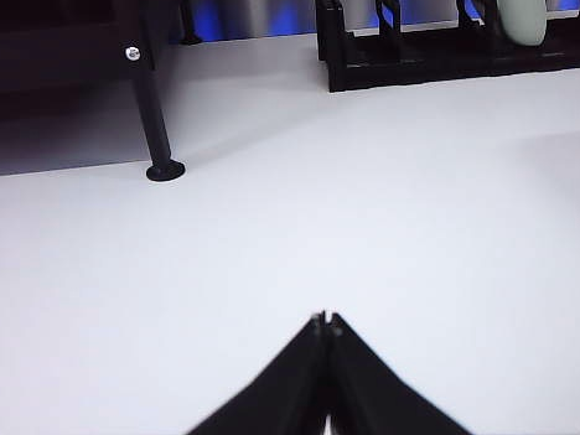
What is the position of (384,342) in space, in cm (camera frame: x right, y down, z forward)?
(4.6, 6.1, 27.3)

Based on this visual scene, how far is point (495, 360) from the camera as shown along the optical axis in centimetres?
25.7

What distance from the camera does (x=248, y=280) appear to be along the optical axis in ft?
1.058

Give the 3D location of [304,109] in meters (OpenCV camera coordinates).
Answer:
(0.014, -0.102, 0.531)

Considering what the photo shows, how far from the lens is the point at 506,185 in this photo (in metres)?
0.385

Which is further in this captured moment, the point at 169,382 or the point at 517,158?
the point at 517,158

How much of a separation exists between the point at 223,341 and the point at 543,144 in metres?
0.299

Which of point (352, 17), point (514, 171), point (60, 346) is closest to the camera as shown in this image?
point (60, 346)

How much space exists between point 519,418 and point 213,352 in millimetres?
143

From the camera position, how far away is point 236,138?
0.488 m

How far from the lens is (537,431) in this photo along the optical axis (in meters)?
0.225

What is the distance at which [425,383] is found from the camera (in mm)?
250

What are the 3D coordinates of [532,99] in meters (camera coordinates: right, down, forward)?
(0.223, -0.108, 0.506)

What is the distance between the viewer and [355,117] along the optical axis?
50.5cm

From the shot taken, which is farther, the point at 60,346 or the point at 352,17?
the point at 352,17

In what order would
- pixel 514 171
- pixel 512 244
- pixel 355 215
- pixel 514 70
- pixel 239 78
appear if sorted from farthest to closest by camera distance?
pixel 239 78, pixel 514 70, pixel 514 171, pixel 355 215, pixel 512 244

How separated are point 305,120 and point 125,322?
26.9 centimetres

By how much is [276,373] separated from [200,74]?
0.576m

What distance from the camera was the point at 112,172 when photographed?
0.447 m

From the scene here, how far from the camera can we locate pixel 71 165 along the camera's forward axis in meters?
0.465

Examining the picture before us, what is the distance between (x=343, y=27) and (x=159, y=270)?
0.319 m

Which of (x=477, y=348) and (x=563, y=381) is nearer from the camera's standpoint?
(x=563, y=381)

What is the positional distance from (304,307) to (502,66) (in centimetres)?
38.8
